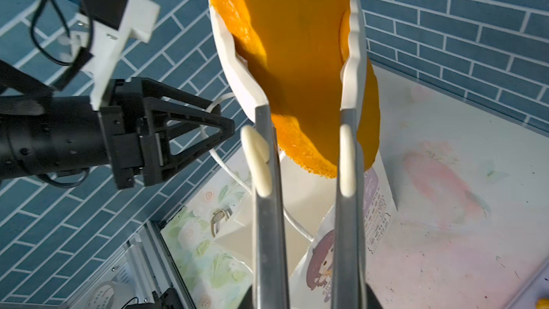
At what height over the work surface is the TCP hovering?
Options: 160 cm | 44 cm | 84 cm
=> 44 cm
